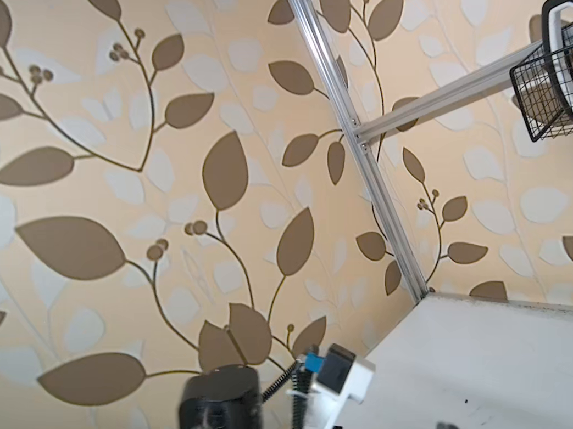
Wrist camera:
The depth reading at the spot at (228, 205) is thirty inches.
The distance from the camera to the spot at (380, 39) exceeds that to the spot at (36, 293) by six inches.
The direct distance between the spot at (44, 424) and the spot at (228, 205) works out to eighteen inches.
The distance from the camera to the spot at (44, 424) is twenty-four inches.
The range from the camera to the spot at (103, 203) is twenty-six inches.
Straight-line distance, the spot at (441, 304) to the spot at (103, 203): twenty-nine inches.
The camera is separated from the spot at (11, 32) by twenty-five inches.
